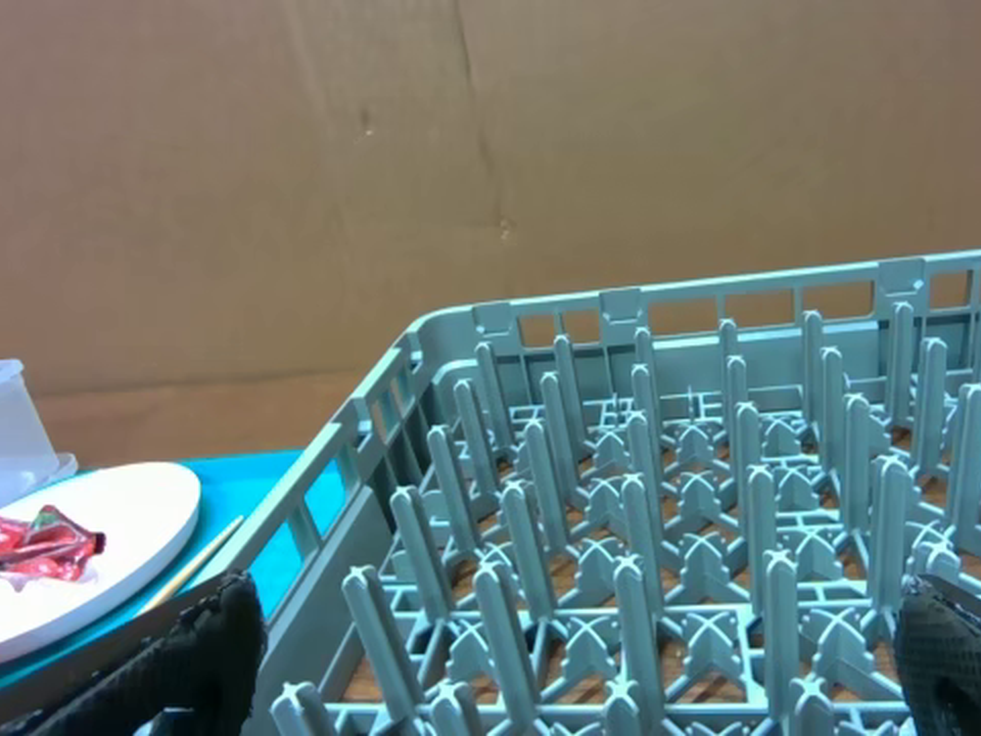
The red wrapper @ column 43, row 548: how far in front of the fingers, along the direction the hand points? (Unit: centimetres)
The red wrapper @ column 43, row 548: 22.8 centimetres.

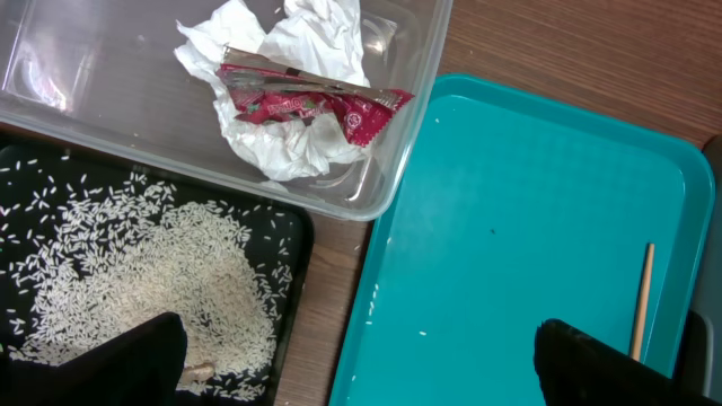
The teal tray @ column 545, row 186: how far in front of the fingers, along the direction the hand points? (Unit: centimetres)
The teal tray @ column 545, row 186: 23.8 centimetres.

